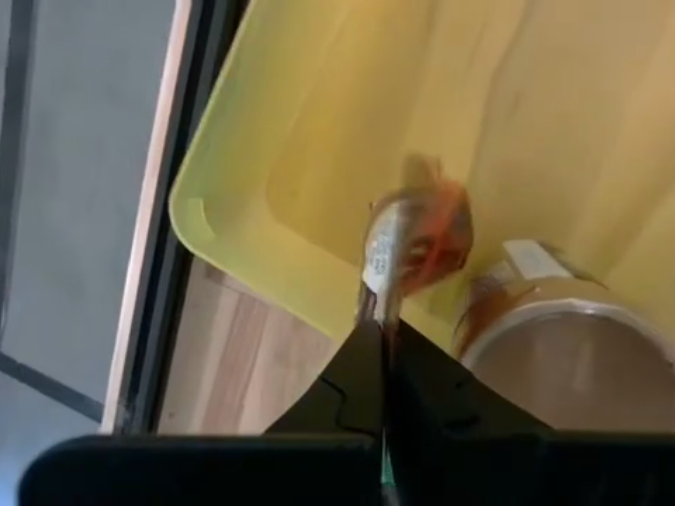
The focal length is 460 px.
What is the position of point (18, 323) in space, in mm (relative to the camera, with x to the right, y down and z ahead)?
(-983, 219, 1387)

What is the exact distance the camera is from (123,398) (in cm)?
27.7

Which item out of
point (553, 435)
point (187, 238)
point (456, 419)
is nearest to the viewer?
point (553, 435)

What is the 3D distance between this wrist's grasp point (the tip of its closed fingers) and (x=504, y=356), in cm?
3.4

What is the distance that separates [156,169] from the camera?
24.6 cm

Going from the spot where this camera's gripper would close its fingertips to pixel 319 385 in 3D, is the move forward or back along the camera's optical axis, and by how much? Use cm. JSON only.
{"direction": "back", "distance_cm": 3.8}

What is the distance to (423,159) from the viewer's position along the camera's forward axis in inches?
8.67

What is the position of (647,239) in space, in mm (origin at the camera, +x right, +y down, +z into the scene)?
(137, -6, 201)

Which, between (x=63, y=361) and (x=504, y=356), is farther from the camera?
(x=63, y=361)

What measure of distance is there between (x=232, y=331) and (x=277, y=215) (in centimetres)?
7.5

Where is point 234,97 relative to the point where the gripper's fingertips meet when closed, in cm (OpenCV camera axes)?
(-5.3, -8.5, 8.2)

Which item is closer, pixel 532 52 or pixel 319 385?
pixel 319 385

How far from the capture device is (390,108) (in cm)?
22.1

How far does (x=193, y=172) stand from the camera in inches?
7.42

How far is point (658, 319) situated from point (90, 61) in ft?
4.400

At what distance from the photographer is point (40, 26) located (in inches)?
46.72

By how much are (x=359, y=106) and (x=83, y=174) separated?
123.1cm

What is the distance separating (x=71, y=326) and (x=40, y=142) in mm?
531

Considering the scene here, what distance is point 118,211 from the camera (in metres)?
1.217

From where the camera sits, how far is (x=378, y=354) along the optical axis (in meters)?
0.084

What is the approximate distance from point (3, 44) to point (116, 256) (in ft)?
2.139

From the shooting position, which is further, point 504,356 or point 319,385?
point 504,356

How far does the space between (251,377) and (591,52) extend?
0.237 metres

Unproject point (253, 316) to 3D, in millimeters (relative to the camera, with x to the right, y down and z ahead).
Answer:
(-48, 37, 260)

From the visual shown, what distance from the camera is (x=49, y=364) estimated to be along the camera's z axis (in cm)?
138.0

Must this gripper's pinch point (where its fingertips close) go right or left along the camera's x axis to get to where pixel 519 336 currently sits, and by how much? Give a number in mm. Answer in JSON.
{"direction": "right", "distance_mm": 36}

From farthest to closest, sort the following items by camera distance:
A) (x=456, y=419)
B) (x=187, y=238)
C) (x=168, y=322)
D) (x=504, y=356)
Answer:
(x=168, y=322), (x=187, y=238), (x=504, y=356), (x=456, y=419)
